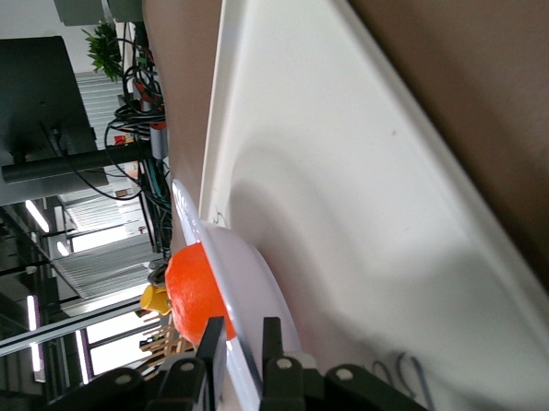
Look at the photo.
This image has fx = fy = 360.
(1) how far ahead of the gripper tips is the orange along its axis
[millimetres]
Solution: 52 mm forward.
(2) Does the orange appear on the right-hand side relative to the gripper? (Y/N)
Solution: N
